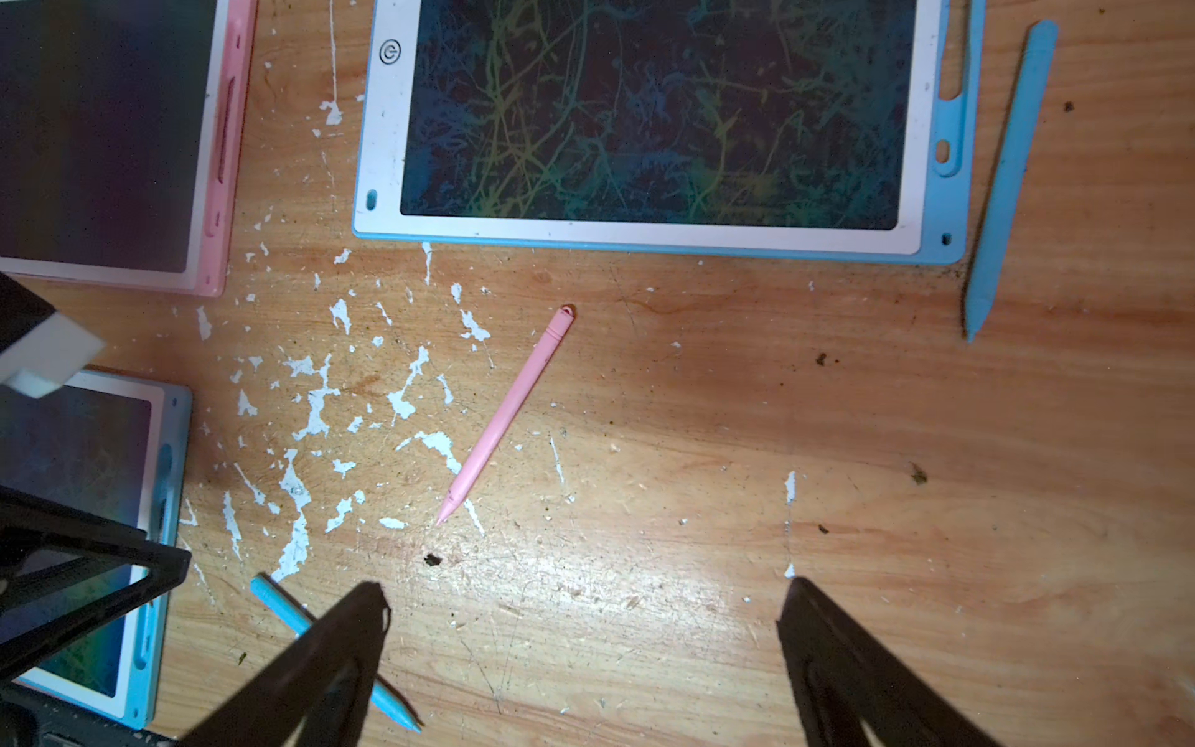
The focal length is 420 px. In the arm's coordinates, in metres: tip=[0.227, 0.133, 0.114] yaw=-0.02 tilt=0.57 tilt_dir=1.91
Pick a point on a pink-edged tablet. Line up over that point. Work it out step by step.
Pink-edged tablet: pixel (97, 129)
Spot straight below the gripper: (636, 500)
Error right in the picture: about -0.352 m
Error up in the picture: about 0.202 m
Picture right, in the arm's axes = (cos(yaw), sin(yaw)) = (cos(-0.02), sin(-0.02)) = (1.000, -0.020)
Picture up, in the arm's axes = (-sin(yaw), cos(yaw)) = (0.020, 1.000)
Move = error right * picture right + error up * picture up = -0.352 * (1.000, -0.020) + 0.202 * (0.020, 1.000) = (-0.348, 0.209) m
Target = tip + move = (0.227, 0.133) + (-0.348, 0.209) = (-0.121, 0.342) m
Distance to move = sqrt((-0.348)^2 + 0.209^2) = 0.406 m
Lined up before the move (within 0.02 m)? 0.406 >= 0.02, so no
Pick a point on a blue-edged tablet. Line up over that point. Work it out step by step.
Blue-edged tablet: pixel (646, 117)
Spot straight below the gripper: (636, 500)
Error right in the picture: about 0.005 m
Error up in the picture: about 0.165 m
Picture right, in the arm's axes = (cos(yaw), sin(yaw)) = (cos(-0.02), sin(-0.02)) = (1.000, -0.020)
Picture up, in the arm's axes = (-sin(yaw), cos(yaw)) = (0.020, 1.000)
Move = error right * picture right + error up * picture up = 0.005 * (1.000, -0.020) + 0.165 * (0.020, 1.000) = (0.008, 0.165) m
Target = tip + move = (0.227, 0.133) + (0.008, 0.165) = (0.235, 0.298) m
Distance to move = sqrt(0.008^2 + 0.165^2) = 0.165 m
Lined up before the move (within 0.02 m)? 0.165 >= 0.02, so no
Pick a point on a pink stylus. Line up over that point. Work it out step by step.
Pink stylus: pixel (505, 418)
Spot straight below the gripper: (636, 500)
Error right in the picture: about -0.064 m
Error up in the picture: about 0.034 m
Picture right, in the arm's axes = (cos(yaw), sin(yaw)) = (cos(-0.02), sin(-0.02)) = (1.000, -0.020)
Picture up, in the arm's axes = (-sin(yaw), cos(yaw)) = (0.020, 1.000)
Move = error right * picture right + error up * picture up = -0.064 * (1.000, -0.020) + 0.034 * (0.020, 1.000) = (-0.063, 0.035) m
Target = tip + move = (0.227, 0.133) + (-0.063, 0.035) = (0.164, 0.168) m
Distance to move = sqrt((-0.063)^2 + 0.035^2) = 0.072 m
Lined up before the move (within 0.02 m)? 0.072 >= 0.02, so no
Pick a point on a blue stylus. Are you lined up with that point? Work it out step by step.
Blue stylus: pixel (277, 598)
Spot straight below the gripper: (636, 500)
Error right in the picture: about -0.197 m
Error up in the picture: about -0.062 m
Picture right, in the arm's axes = (cos(yaw), sin(yaw)) = (cos(-0.02), sin(-0.02)) = (1.000, -0.020)
Picture up, in the arm's axes = (-sin(yaw), cos(yaw)) = (0.020, 1.000)
Move = error right * picture right + error up * picture up = -0.197 * (1.000, -0.020) + (-0.062) * (0.020, 1.000) = (-0.198, -0.058) m
Target = tip + move = (0.227, 0.133) + (-0.198, -0.058) = (0.029, 0.075) m
Distance to move = sqrt((-0.198)^2 + (-0.058)^2) = 0.206 m
Lined up (within 0.02 m)? 0.206 >= 0.02, so no
